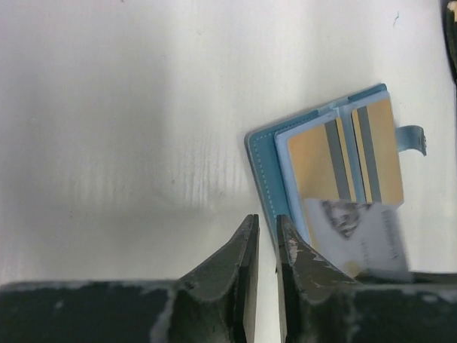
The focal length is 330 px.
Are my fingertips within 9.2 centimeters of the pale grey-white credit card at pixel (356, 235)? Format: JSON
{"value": true}
